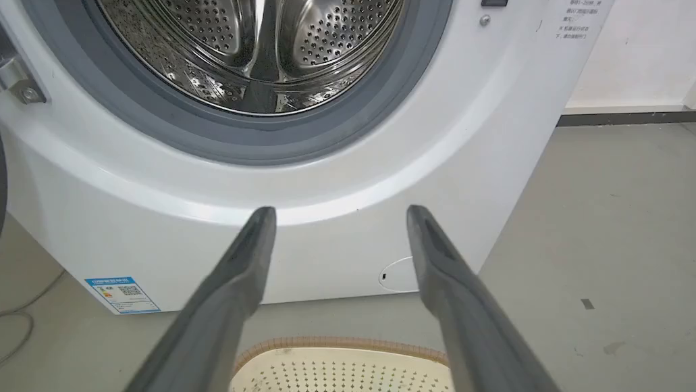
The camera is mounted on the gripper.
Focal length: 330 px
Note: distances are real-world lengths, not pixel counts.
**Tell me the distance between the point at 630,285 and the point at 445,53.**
24.5 in.

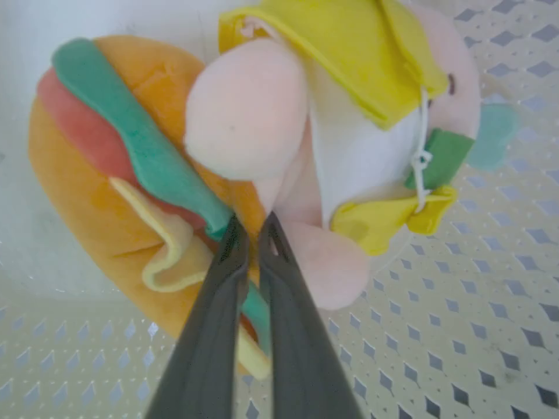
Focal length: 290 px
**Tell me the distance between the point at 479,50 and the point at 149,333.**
8.1 in.

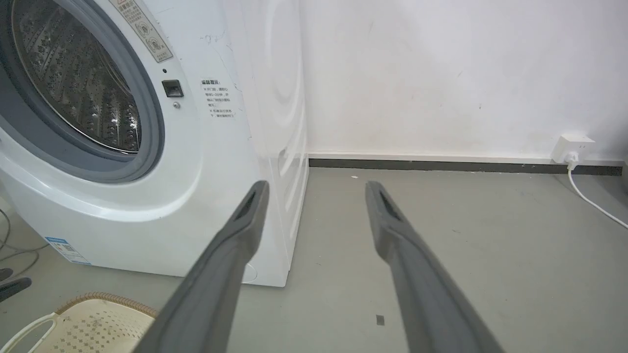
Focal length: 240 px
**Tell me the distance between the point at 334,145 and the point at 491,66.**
20.9 in.

